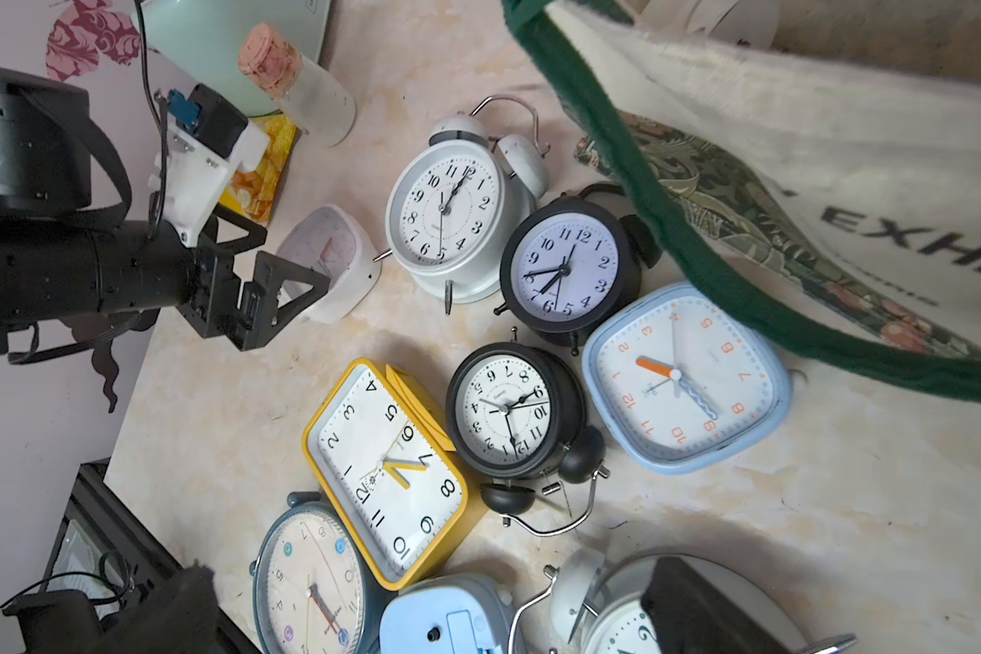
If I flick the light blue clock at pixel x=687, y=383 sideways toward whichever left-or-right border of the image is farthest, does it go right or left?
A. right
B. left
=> B.
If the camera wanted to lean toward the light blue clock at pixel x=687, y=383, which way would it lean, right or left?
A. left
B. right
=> B.
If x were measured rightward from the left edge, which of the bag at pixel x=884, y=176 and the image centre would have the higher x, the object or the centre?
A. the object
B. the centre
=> A.
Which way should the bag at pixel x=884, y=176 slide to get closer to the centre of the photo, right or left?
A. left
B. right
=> A.
